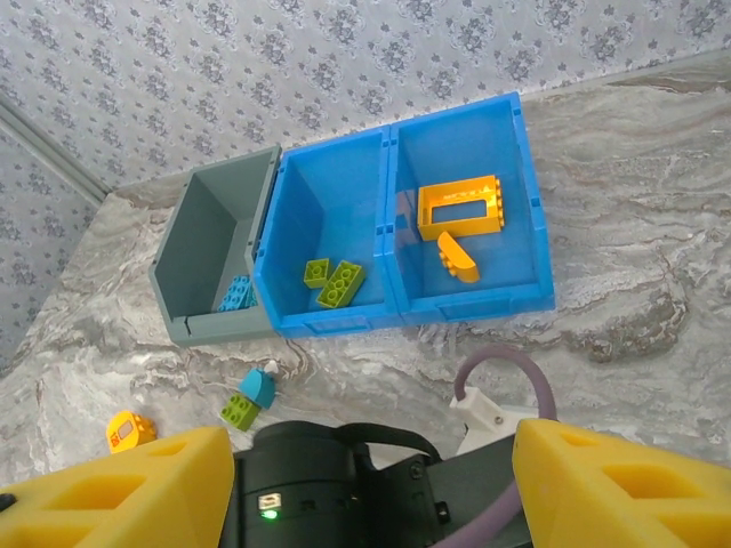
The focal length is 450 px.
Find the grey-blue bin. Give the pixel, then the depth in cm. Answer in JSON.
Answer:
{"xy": [207, 244], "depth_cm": 65.0}

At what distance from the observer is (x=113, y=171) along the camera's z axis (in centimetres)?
94.1

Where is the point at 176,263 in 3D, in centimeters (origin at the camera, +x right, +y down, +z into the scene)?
(-25.2, -1.5, 58.7)

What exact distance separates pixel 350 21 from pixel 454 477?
2.069 ft

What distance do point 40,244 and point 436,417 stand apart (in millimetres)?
850

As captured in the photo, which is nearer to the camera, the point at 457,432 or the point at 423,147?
the point at 457,432

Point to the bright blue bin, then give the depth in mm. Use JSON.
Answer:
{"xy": [394, 171], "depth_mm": 501}

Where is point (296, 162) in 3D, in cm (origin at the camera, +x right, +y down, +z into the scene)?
(-9.5, -15.0, 59.8)

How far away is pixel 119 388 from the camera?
62.0 centimetres

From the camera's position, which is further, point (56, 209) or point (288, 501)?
point (56, 209)

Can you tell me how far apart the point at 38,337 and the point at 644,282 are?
2.958 ft

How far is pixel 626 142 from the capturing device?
1.811 ft

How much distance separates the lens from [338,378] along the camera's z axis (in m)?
0.509

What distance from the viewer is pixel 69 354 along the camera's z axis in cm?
70.0

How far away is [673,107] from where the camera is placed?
1.823 ft

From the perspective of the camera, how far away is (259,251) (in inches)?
19.91

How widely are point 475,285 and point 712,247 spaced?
0.235 meters

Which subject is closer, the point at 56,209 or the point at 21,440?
the point at 21,440

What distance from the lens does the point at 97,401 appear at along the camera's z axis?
0.622 metres
